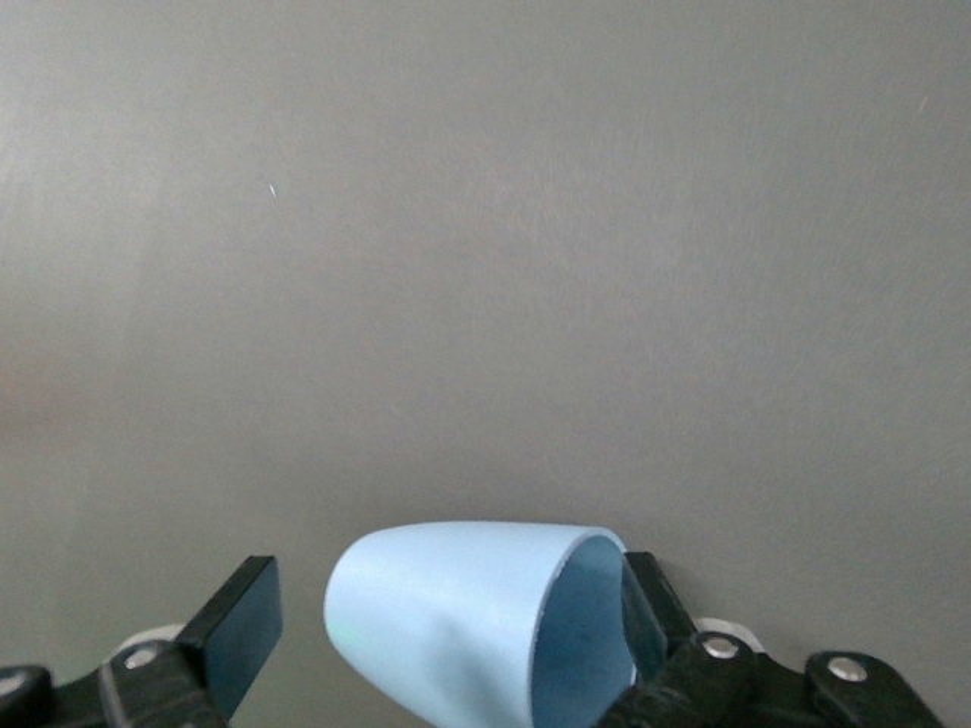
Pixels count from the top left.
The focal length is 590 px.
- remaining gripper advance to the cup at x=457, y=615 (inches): 0.5
